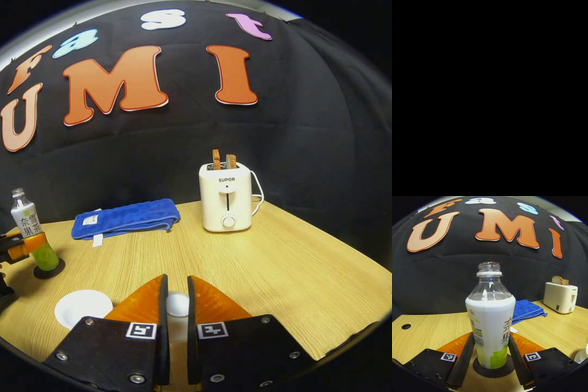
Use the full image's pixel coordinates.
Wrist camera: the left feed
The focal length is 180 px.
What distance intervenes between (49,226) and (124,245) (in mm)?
463

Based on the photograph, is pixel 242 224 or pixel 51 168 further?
pixel 51 168

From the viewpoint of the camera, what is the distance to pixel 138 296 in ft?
0.327

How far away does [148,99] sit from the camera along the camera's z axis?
1.626 feet

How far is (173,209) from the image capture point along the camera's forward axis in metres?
0.605

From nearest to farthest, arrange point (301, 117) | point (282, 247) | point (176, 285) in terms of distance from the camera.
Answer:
1. point (176, 285)
2. point (282, 247)
3. point (301, 117)

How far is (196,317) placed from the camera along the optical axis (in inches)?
3.09

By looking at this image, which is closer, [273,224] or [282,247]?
[282,247]

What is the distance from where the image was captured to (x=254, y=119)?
1.932ft

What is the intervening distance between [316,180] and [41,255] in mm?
944

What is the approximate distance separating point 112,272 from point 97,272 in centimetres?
3.9

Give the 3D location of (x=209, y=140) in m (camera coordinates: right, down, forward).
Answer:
(0.052, -0.226, 0.601)

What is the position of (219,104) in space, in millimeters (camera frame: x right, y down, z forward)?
(96, -373, 546)

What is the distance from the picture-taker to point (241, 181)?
0.392 m

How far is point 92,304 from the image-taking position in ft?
0.470

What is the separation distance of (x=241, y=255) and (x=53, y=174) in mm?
718

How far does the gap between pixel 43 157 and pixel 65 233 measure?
0.353 m

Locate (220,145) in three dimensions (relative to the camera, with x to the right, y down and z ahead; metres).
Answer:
(0.095, -0.210, 0.617)

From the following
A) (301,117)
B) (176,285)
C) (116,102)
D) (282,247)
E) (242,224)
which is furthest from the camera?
(301,117)

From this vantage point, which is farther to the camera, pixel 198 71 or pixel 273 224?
pixel 198 71

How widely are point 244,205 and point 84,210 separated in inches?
23.93

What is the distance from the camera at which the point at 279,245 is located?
0.333 meters

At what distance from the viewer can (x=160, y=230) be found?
490 mm
